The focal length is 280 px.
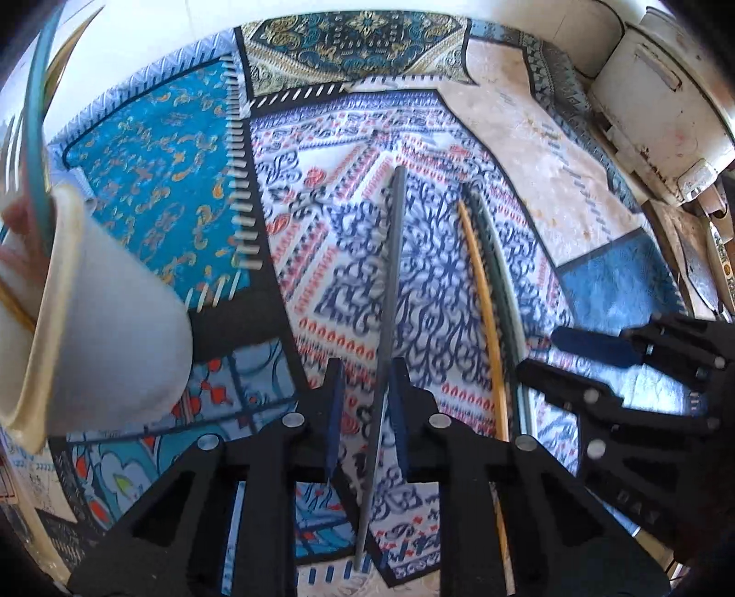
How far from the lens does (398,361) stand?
0.389ft

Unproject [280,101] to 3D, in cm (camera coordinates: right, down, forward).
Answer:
(-7.3, -16.2, 18.6)

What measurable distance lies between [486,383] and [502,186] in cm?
13.6

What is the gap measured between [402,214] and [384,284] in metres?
0.04

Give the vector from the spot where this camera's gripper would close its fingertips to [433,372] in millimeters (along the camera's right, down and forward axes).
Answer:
(33, 3, 2)

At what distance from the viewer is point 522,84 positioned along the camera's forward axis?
0.796 feet

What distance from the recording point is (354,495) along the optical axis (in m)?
0.11

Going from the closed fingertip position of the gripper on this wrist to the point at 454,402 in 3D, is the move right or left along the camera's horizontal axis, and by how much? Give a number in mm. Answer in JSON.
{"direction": "right", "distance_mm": 43}

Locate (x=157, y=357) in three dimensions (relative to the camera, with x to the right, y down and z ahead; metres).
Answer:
(-0.086, 0.025, 0.090)

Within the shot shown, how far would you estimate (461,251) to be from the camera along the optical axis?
6.16 inches

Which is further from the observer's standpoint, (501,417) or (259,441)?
(501,417)

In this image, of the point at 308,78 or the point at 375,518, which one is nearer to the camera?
the point at 375,518

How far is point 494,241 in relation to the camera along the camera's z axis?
6.30 inches

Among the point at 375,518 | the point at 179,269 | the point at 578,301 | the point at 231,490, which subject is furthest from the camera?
the point at 578,301

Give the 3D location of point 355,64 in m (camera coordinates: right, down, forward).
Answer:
(-0.013, -0.234, 0.215)

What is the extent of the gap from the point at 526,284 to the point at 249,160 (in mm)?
196

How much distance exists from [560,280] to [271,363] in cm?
18.5

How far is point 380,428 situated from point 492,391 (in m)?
0.06

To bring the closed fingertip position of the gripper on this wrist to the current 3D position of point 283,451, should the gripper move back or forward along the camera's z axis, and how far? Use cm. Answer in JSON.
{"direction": "back", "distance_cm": 6.6}

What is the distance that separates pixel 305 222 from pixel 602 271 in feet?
0.74

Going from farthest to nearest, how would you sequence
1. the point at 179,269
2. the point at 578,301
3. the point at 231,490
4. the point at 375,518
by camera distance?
1. the point at 578,301
2. the point at 179,269
3. the point at 375,518
4. the point at 231,490

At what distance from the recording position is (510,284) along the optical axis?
150 mm

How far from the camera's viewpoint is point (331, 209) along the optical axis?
154 mm

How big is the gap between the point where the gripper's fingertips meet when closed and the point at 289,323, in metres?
0.04

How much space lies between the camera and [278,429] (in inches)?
2.87

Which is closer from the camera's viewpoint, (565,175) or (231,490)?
(231,490)

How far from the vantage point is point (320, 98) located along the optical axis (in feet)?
0.63
